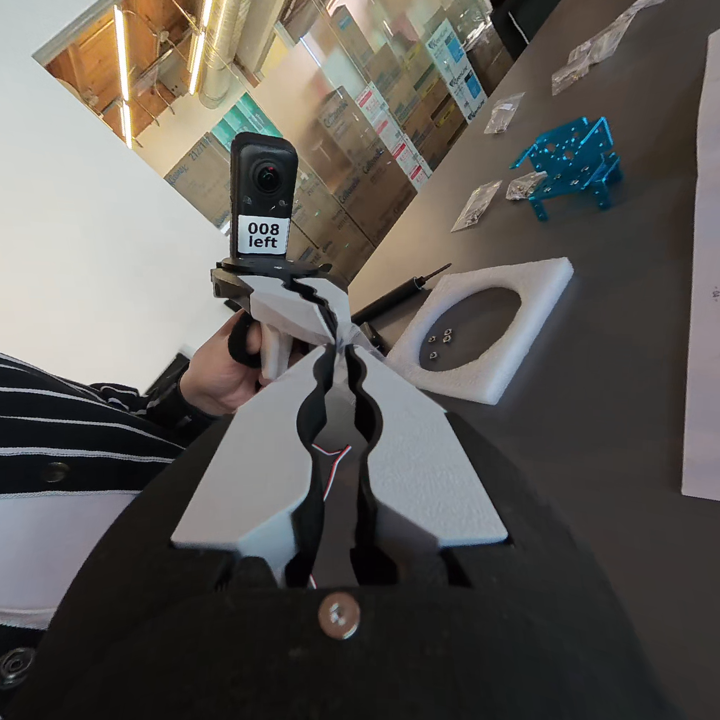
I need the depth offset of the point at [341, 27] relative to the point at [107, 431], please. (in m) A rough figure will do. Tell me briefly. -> Approximately 2.5 meters.
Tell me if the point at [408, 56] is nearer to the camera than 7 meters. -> yes
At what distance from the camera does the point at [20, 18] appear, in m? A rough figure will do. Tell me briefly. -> Close to 1.7 meters.
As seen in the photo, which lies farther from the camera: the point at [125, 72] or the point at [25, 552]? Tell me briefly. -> I think the point at [125, 72].
